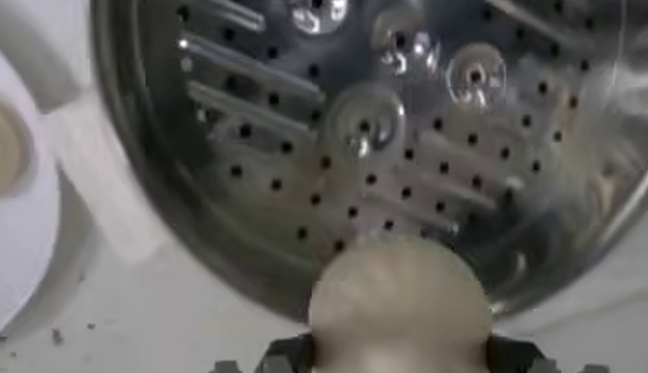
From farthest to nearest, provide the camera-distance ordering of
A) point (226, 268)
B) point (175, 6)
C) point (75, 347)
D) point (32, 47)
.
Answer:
point (75, 347)
point (32, 47)
point (175, 6)
point (226, 268)

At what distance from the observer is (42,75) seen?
0.439 m

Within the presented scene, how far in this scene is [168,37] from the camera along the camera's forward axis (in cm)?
30.4

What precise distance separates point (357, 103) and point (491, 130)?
0.083 m

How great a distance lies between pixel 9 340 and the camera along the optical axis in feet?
1.600

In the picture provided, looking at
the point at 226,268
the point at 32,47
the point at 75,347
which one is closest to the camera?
the point at 226,268

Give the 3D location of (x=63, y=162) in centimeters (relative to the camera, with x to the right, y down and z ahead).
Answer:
(-19.8, -1.8, 45.3)

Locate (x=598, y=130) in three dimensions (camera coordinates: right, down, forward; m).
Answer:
(0.162, -0.033, 0.323)

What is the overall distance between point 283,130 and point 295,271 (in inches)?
3.21

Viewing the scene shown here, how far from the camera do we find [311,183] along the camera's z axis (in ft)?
1.098

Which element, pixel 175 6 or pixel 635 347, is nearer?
pixel 175 6

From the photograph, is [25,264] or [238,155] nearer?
[238,155]

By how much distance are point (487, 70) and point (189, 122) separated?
172mm

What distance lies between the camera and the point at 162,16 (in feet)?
0.986

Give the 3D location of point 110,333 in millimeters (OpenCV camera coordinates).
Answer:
(-182, 127, 497)

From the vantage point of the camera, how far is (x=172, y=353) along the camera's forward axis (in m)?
0.508

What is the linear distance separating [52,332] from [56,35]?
240 millimetres

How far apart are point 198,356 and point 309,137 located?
0.904 feet

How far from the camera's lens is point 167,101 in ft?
1.023

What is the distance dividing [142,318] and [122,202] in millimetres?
104

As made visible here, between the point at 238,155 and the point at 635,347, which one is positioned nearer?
the point at 238,155

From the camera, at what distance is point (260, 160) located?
12.94 inches

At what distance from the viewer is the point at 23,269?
0.464 metres
